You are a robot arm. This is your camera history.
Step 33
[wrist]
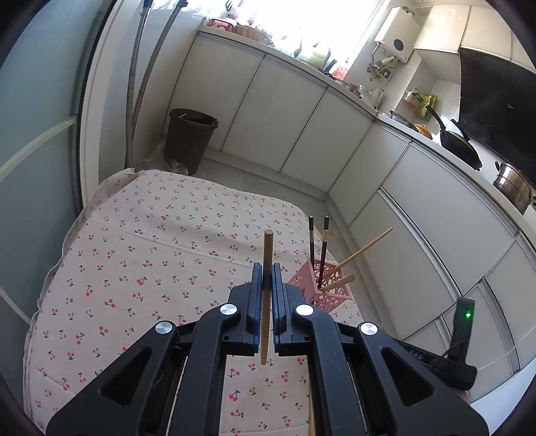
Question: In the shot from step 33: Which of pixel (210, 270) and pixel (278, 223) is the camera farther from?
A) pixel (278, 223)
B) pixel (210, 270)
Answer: A

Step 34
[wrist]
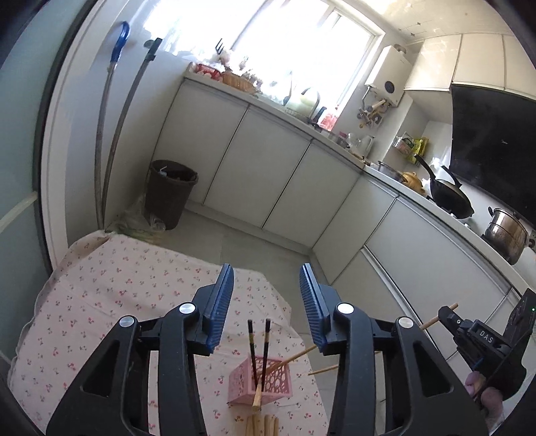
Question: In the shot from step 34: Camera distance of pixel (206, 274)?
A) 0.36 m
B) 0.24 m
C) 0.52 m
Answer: C

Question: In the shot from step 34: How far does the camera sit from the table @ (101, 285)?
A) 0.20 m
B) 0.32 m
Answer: B

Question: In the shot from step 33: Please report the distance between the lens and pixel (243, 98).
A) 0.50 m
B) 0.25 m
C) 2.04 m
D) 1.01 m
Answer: D

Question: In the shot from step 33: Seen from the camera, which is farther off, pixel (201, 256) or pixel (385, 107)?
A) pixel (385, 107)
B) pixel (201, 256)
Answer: A

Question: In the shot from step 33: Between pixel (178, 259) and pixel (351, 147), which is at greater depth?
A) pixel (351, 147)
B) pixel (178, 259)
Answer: A

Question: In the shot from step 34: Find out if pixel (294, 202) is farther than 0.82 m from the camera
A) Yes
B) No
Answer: A

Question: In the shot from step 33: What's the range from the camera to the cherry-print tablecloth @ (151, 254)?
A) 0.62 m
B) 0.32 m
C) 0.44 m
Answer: B

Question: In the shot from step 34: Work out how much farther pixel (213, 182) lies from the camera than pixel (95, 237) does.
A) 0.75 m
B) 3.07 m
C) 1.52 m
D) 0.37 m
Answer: A

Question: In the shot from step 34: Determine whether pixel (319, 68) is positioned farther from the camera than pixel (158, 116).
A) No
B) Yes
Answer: B

